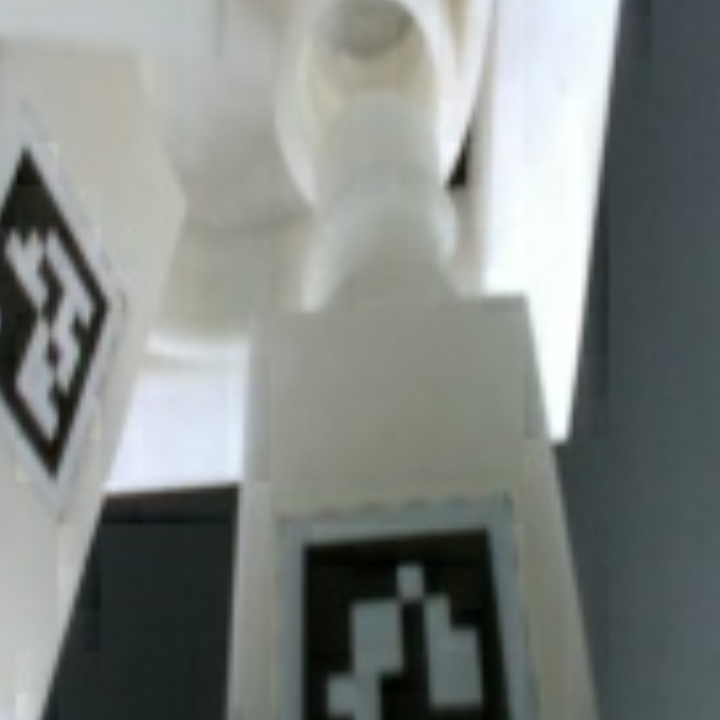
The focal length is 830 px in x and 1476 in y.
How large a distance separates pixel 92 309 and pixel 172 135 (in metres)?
0.05

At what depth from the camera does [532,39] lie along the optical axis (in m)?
0.14

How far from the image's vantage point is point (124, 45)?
0.231ft

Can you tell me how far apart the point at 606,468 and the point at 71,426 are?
0.501 feet

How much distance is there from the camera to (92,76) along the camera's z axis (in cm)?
13.8

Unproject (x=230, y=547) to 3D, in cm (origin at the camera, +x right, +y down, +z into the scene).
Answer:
(-3.7, 3.0, 24.0)

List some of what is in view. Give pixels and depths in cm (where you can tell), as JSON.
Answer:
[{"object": "held leg", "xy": [410, 547]}, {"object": "seat", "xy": [558, 177], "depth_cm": 15.6}, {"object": "round socket", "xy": [378, 39], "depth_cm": 16.6}]

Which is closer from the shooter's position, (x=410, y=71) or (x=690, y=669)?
(x=410, y=71)

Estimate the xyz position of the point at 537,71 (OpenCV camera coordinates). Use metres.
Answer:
(0.031, -0.028, 0.146)

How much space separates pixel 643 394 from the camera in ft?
0.72

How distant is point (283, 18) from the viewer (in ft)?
0.50

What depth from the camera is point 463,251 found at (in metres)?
0.18

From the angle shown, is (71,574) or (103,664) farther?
(103,664)

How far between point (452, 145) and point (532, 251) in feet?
0.07

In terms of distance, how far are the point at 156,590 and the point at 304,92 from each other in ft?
0.41

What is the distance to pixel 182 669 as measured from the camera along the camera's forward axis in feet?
0.86

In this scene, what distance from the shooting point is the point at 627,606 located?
255 millimetres

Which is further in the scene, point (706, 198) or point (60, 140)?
point (706, 198)
